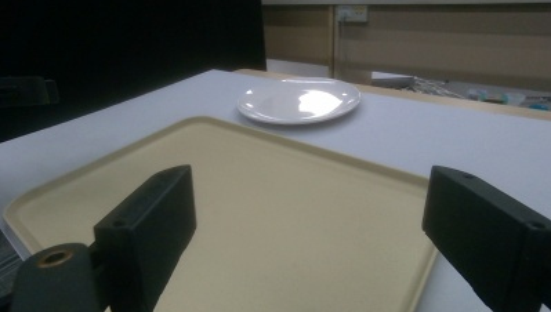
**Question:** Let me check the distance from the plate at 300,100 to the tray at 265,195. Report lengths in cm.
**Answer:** 26.4 cm

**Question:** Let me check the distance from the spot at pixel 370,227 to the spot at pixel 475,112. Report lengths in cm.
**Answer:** 30.7 cm

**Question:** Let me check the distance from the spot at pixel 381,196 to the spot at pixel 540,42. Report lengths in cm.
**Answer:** 134.8 cm

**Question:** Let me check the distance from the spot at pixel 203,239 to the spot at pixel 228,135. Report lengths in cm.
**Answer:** 19.5 cm

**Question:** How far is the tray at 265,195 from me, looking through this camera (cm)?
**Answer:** 31.5 cm

